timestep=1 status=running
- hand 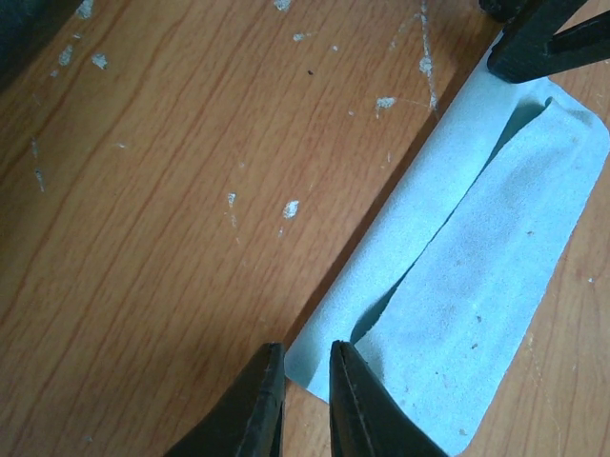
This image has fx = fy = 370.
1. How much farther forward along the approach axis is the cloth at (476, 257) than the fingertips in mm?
It's 35 mm.
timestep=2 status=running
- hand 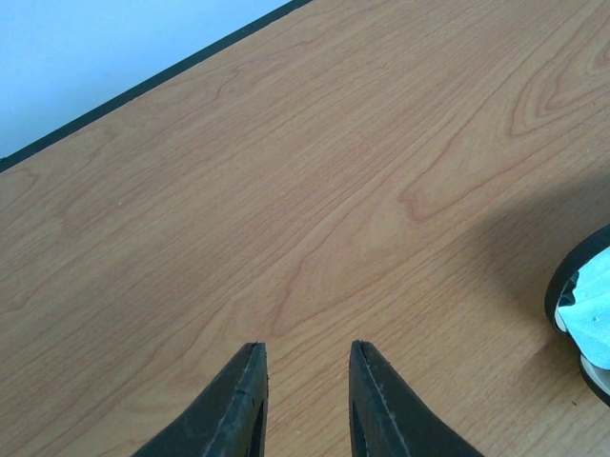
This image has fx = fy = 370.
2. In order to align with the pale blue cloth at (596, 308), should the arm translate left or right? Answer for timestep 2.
It's right for the pale blue cloth at (596, 308).
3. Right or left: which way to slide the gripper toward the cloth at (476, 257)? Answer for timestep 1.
Hmm, right.
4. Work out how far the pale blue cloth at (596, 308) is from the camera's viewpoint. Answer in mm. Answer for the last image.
Its depth is about 180 mm.
